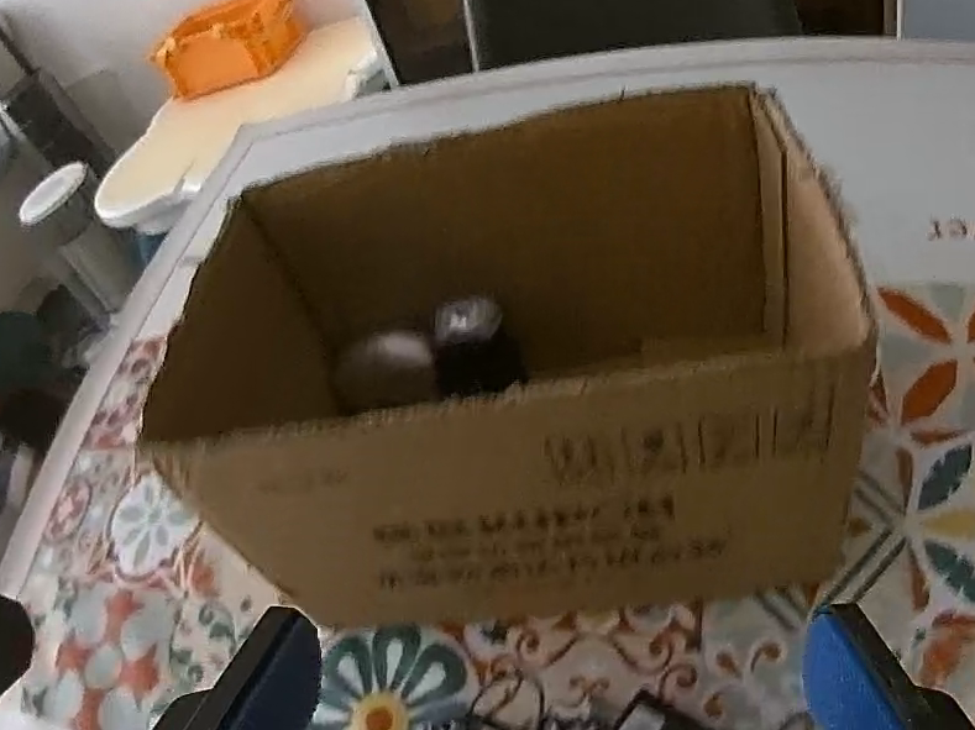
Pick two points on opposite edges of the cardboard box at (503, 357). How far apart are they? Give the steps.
Real size ≈ 19.7 cm
Endpoints: (481, 132), (530, 613)
Size in pixels = √((530 − 481)² + (613 − 132)²) = 483 px
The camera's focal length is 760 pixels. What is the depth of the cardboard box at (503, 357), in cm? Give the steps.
Distance from the camera = focal length × real size / size in pixels = 760 × 19.7 / 483 = 31.0 cm
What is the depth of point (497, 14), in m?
0.84
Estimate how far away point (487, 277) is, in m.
0.35
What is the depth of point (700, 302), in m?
0.36
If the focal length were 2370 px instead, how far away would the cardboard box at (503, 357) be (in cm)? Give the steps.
Distance from the camera = focal length × real size / size in pixels = 2370 × 19.7 / 483 = 96.7 cm
